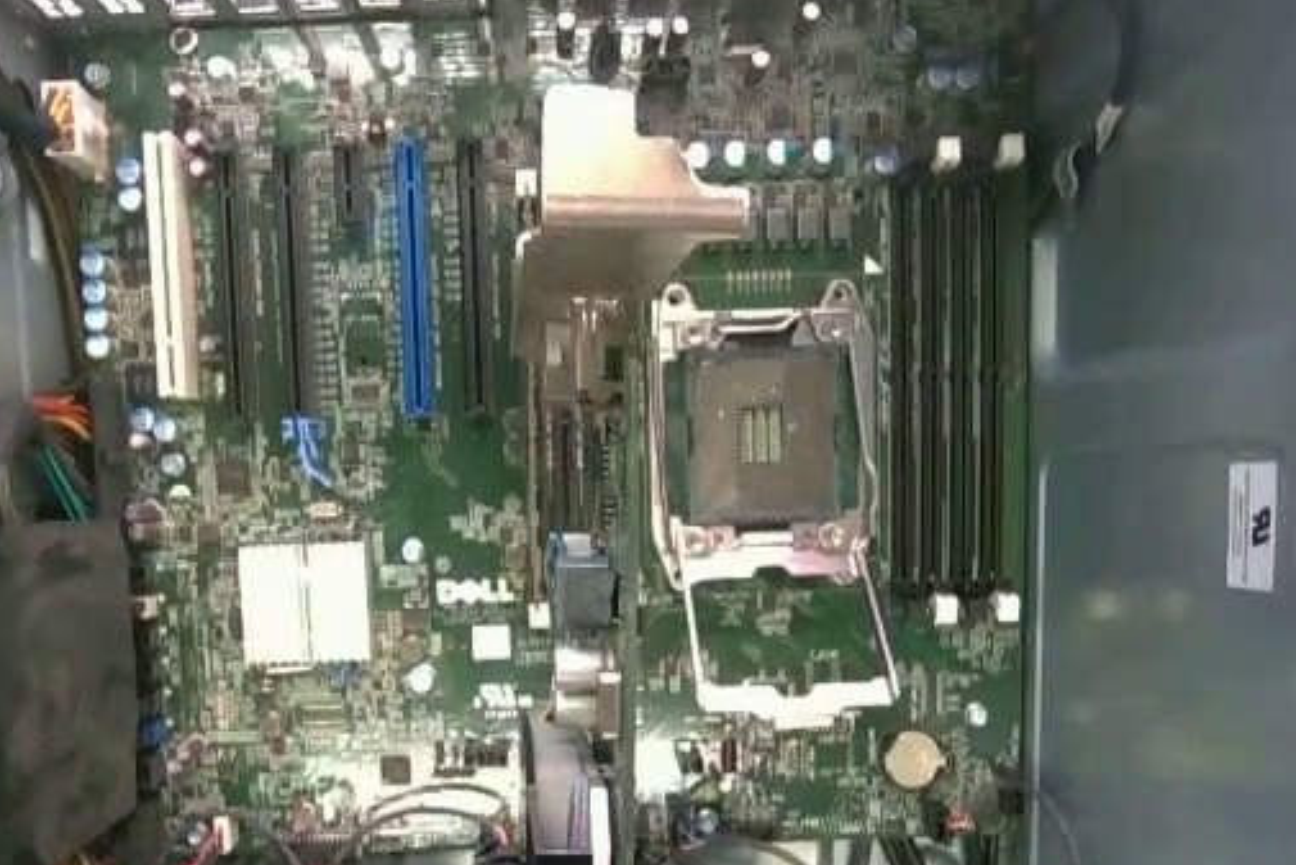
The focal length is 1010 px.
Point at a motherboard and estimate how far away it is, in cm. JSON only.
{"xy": [699, 522], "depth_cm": 34.4}
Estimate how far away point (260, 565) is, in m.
0.345
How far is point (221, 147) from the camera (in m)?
0.339
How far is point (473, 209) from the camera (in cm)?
33.6
